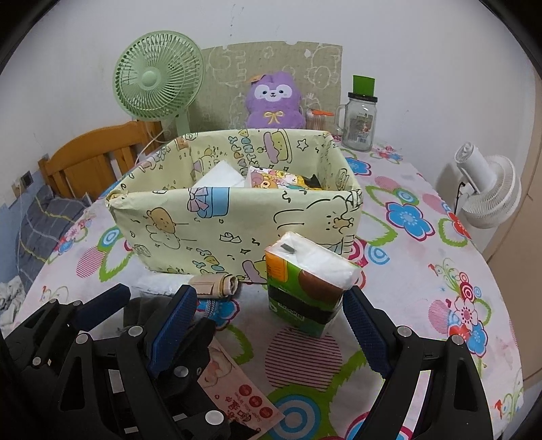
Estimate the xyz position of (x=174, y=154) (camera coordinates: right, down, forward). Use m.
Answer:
(-0.117, -0.096, 0.228)

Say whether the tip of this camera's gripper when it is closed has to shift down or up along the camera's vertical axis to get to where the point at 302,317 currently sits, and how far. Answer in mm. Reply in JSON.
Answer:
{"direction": "down", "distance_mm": 24}

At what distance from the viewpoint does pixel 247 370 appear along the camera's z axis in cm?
12.9

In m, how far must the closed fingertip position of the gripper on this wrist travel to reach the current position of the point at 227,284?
0.042

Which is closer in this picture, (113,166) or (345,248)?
(345,248)

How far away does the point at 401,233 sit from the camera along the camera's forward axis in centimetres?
22.9

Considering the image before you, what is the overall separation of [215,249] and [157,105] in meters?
0.386

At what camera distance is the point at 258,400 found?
0.343 feet

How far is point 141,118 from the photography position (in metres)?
0.360

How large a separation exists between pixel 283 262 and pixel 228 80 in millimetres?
587

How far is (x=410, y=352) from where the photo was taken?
55 mm

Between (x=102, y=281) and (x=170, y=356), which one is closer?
(x=170, y=356)

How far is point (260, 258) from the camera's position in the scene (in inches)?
6.14

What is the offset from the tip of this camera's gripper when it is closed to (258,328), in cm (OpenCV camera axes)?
(-0.9, 4.1, 2.6)

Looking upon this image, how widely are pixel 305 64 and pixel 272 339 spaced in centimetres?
61.6

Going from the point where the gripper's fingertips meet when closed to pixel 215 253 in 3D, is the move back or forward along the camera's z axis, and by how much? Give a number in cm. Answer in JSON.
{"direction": "forward", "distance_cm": 2.7}

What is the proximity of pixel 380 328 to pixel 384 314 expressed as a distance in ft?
0.037

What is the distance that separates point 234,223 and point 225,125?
0.550 metres

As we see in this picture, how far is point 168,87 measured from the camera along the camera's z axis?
0.308 meters

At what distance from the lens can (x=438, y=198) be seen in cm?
29.3

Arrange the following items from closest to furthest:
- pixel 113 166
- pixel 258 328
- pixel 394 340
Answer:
pixel 394 340
pixel 258 328
pixel 113 166

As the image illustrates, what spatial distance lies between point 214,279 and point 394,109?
0.668 metres

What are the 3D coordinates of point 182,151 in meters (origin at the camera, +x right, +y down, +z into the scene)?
(-0.113, -0.106, 0.242)

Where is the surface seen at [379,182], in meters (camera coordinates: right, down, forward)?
(0.197, -0.089, 0.328)

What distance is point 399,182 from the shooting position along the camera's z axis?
1.087 ft

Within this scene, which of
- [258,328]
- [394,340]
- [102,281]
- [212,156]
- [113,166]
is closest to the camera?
[394,340]
